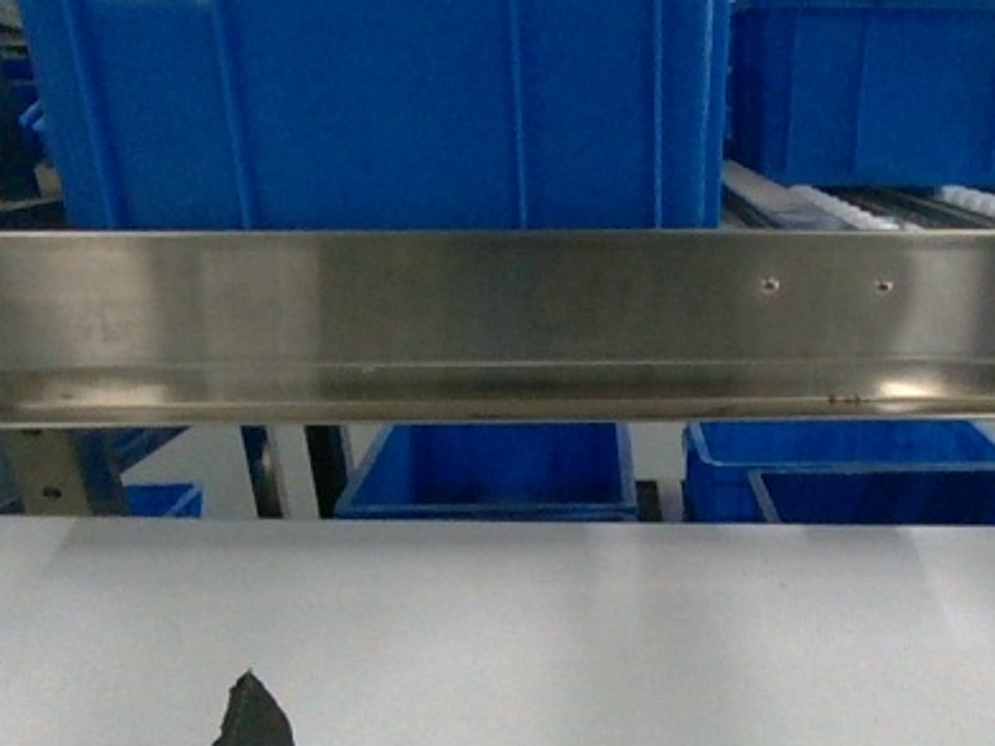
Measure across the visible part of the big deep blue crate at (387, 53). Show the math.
True size ≈ 32.8 cm
Opposite edges: (31, 53), (723, 53)
Size in pixels = 723 − 31 = 692 px
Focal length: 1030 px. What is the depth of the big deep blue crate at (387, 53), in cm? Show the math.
Depth = focal length × true size / size in pixels = 1030 × 32.8 / 692 = 48.8 cm
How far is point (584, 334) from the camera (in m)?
0.530
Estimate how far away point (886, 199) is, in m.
0.997
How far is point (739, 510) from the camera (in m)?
1.344
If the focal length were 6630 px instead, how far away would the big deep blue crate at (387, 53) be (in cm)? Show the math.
Depth = focal length × true size / size in pixels = 6630 × 32.8 / 692 = 314.3 cm
